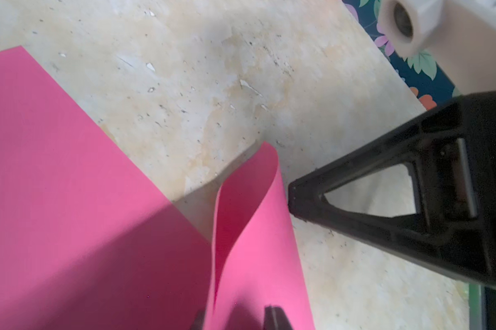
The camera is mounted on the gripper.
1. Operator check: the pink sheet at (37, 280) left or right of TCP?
Left!
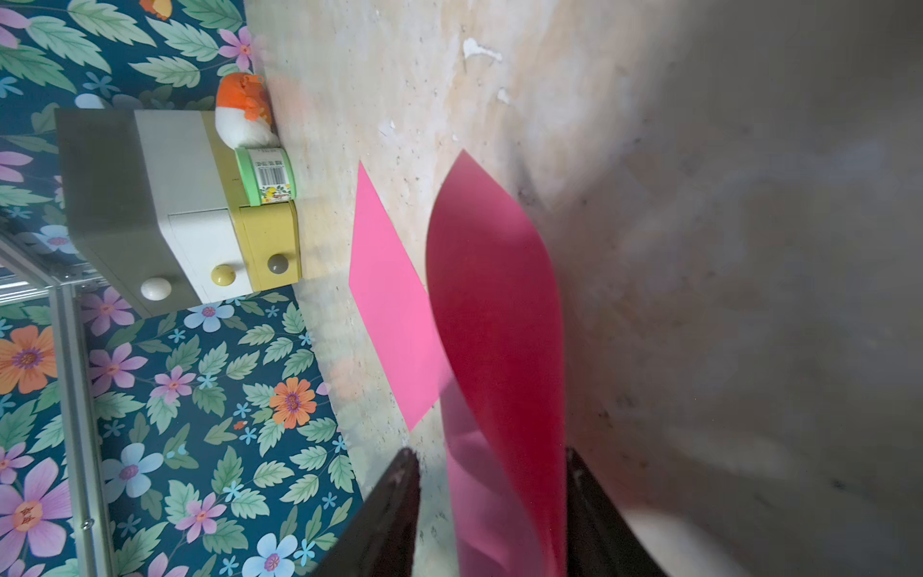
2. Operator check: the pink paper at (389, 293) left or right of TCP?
Left!
